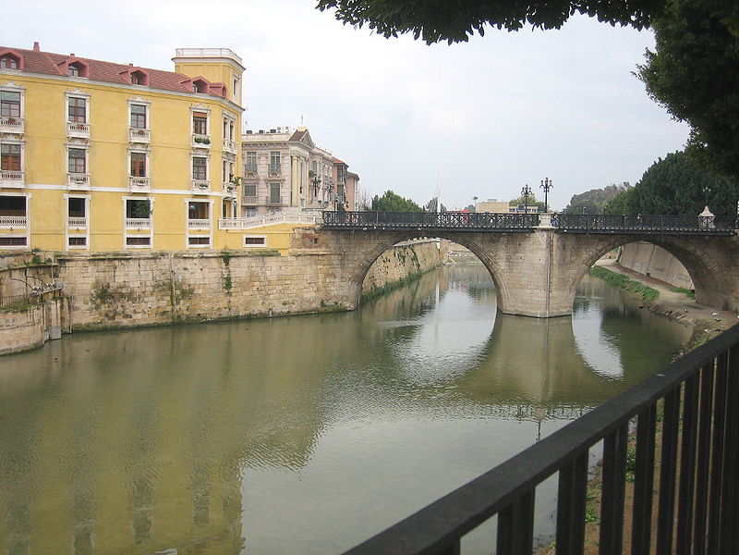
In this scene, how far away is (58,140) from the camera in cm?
2719

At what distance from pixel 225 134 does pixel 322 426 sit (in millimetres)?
19370

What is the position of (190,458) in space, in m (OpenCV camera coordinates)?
(-3.79, 3.83, 14.20)

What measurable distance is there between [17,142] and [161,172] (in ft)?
18.6

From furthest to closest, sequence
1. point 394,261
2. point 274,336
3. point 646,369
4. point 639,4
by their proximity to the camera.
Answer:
point 394,261, point 274,336, point 646,369, point 639,4

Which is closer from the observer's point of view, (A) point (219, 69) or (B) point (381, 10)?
(B) point (381, 10)

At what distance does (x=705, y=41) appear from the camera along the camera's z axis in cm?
1011

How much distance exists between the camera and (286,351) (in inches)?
971

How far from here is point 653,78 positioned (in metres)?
13.5

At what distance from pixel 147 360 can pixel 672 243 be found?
25.7 metres

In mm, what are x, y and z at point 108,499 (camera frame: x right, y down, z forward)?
(-4723, 4004, 12133)

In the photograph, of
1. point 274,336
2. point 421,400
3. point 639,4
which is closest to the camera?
point 639,4

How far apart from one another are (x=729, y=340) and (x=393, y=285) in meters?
42.3

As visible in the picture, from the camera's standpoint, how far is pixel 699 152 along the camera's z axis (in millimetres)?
13531

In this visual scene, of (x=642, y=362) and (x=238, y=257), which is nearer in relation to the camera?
(x=642, y=362)

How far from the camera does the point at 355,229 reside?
108 feet

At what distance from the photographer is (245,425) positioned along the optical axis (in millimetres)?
16312

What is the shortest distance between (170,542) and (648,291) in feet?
118

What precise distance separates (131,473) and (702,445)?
1231cm

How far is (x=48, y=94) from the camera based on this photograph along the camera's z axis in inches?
1057

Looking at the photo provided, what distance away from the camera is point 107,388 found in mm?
19156

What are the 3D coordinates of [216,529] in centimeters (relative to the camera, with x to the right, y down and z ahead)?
(-255, 420, 1119)

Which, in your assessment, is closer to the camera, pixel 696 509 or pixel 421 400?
pixel 696 509
